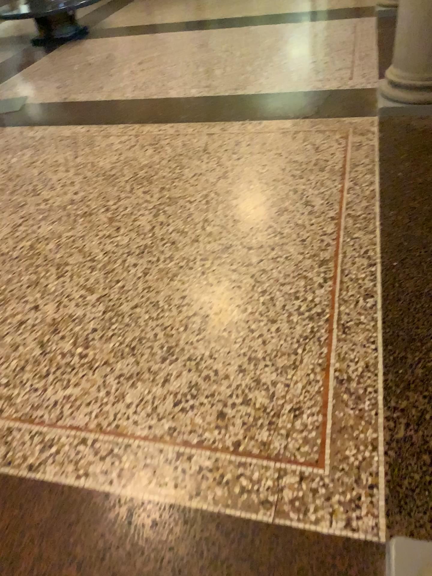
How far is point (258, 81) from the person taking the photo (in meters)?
4.14

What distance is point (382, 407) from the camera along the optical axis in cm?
155

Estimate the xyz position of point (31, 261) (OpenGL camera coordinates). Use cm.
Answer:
(-94, 11, -244)

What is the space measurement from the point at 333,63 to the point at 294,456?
3778mm

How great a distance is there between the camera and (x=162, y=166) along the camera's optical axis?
3.08m

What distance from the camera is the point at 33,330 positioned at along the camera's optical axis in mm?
2033

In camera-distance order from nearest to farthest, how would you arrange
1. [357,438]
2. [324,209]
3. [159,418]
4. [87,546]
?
[87,546], [357,438], [159,418], [324,209]

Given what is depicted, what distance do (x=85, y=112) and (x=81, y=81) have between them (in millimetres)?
1003

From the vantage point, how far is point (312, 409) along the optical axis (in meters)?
1.57

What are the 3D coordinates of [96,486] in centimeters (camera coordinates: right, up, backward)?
(-36, -62, -146)

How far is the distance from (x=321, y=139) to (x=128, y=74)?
2597mm

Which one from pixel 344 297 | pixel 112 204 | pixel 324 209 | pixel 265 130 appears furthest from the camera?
pixel 265 130

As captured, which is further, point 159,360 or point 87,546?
point 159,360

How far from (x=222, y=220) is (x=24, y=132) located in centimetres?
226

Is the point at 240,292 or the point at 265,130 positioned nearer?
the point at 240,292

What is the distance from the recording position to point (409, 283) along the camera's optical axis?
1.94 metres

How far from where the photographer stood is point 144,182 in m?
2.94

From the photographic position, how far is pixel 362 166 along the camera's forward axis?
2.76 meters

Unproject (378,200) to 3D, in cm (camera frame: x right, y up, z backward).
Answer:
(85, 42, -247)

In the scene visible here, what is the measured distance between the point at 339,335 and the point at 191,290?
0.67m

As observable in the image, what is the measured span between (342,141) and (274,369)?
1.89m

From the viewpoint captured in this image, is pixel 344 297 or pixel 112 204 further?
pixel 112 204

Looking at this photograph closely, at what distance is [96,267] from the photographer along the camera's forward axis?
91.0 inches
